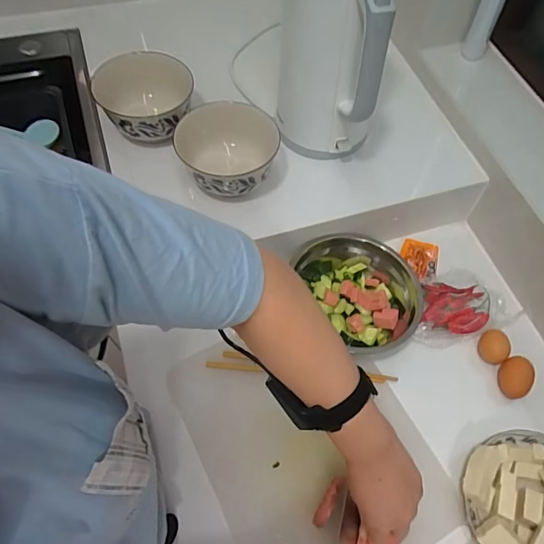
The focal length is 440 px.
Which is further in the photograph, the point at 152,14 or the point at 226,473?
the point at 152,14

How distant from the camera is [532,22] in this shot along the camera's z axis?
0.74 m

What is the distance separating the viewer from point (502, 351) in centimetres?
60.1

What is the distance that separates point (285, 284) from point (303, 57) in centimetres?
53.2

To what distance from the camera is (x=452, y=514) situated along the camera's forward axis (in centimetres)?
51.1

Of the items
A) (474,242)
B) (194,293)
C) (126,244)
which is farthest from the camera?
(474,242)

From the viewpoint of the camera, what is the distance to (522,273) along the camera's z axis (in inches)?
26.88

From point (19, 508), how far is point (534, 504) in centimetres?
53.4

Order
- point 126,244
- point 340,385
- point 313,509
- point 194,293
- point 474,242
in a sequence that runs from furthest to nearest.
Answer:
1. point 474,242
2. point 313,509
3. point 340,385
4. point 194,293
5. point 126,244

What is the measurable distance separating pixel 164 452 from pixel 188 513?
84mm

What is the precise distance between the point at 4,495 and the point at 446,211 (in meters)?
0.69

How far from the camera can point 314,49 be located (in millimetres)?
699

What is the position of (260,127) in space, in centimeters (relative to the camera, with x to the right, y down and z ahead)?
(-1.4, -19.7, 62.7)

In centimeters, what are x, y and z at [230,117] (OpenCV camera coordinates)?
(-5.5, -21.0, 63.0)

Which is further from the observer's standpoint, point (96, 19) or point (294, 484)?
point (96, 19)

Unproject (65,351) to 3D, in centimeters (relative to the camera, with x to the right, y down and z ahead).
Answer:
(-11.7, 4.6, 25.5)

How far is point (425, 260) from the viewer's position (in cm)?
68.3

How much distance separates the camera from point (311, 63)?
726mm

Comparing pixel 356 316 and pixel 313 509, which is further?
pixel 356 316

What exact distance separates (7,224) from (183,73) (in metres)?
0.52

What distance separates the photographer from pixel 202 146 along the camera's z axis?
676mm

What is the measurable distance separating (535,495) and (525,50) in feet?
2.25

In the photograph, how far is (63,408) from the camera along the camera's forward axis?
0.829ft
